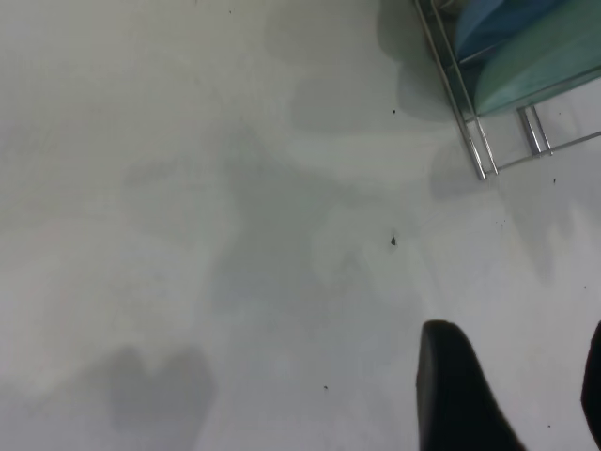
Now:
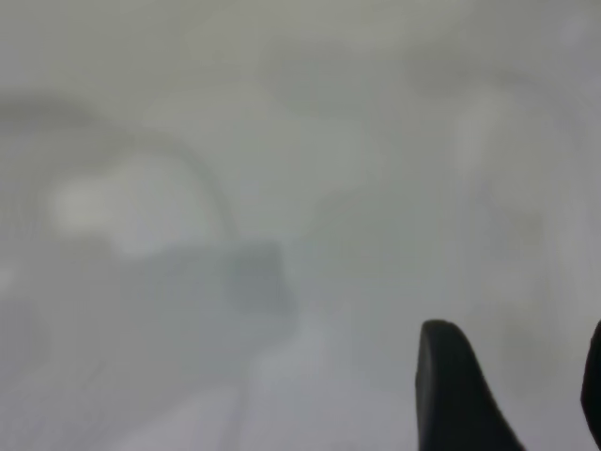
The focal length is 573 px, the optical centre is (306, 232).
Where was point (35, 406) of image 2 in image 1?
out of view
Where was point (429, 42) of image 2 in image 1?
[130, 216]
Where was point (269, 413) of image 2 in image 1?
out of view
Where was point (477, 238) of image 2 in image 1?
[256, 418]
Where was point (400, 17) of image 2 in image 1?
[81, 199]
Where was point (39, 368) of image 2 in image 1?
out of view
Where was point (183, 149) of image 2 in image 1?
out of view
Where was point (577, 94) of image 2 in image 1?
[329, 219]
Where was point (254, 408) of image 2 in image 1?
out of view
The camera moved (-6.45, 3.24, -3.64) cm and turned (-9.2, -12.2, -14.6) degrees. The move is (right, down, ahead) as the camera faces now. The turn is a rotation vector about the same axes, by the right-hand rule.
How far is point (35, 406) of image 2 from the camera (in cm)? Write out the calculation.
Match in image 1: out of view, so can't triangulate
Estimated depth ≈ 19.0 cm
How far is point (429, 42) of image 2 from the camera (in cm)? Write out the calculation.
Match in image 1: (130, 216)
Lens distortion: small
With the camera's turn undone = (130, 216) rotated by (9.2, 12.2, 14.6) degrees = (275, 98)
Parallax in x = 275 - 429 = -154 px
Pixels from centre = 275 - 306 = -31 px
Depth = (focal length · move right - pixels from centre · move ahead) / parallax = (573 · (-6.45) - (-31) · (-3.64)) / (-154) = (-3695.85 - 112.84) / (-154) = -3808.69 / (-154) = 24.7 cm
